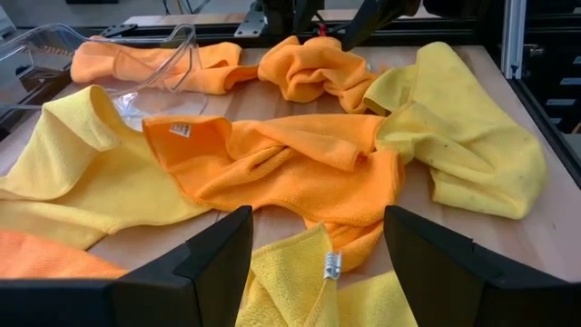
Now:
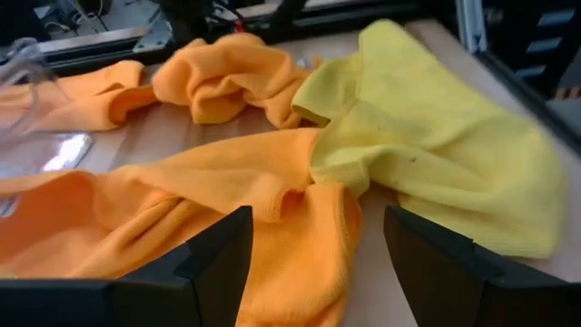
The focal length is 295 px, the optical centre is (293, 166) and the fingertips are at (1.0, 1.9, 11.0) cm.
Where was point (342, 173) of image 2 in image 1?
[397, 147]
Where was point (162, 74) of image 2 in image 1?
[271, 60]
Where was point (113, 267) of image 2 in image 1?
[243, 180]
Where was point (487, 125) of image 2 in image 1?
[502, 133]
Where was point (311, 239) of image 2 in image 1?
[371, 184]
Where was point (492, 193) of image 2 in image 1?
[493, 175]
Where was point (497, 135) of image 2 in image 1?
[507, 141]
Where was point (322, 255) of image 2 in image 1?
[379, 194]
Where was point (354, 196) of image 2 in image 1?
[402, 163]
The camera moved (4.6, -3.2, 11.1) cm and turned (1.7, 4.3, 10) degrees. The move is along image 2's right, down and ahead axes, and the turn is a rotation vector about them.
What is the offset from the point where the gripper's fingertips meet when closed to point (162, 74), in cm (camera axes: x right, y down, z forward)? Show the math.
Match in image 1: (271, 60)
Lens distortion: small
With the camera's turn undone = (271, 60) rotated by (-1.7, -4.3, -10) degrees = (232, 76)
Shift in x = 232 - 162 = 70 px
Pixels from centre = 232 - 293 = -61 px
Depth = (focal length * move right - pixels from centre * move ahead) / shift = (295 * 4.6 - (-61) * 11.1) / 70 = (1357 - (-677.1)) / 70 = 2034.1 / 70 = 29.1 cm
Right of the camera = (x - centre x) * depth / focal length = (162 - 293) * 29.1 / 295 = -12.9 cm
Down from the camera = (y - centre y) * depth / focal length = (74 - 166) * 29.1 / 295 = -9.1 cm
From the fingertips = (right, down, depth) - fingertips = (-12.9, -9.1, 29.1) - (1.0, 1.9, 11.0) = (-13.9, -11.0, 18.1) cm
Would the fingertips close on that exact spot? no
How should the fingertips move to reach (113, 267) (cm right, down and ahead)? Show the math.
Match in image 1: (243, 180)
Lens distortion: small
With the camera's turn undone = (243, 180) rotated by (-1.7, -4.3, -10) degrees = (224, 200)
Shift in x = 224 - 113 = 111 px
Pixels from centre = 224 - 293 = -69 px
Depth = (focal length * move right - pixels from centre * move ahead) / shift = (295 * 4.6 - (-69) * 11.1) / 111 = (1357 - (-765.9)) / 111 = 2122.9 / 111 = 19.1 cm
Right of the camera ≈ -11.8 cm
Down from the camera ≈ 6.7 cm
From the fingertips = (right, down, depth) - fingertips = (-11.8, 6.7, 19.1) - (1.0, 1.9, 11.0) = (-12.8, 4.8, 8.1) cm
Would the fingertips close on that exact spot? no
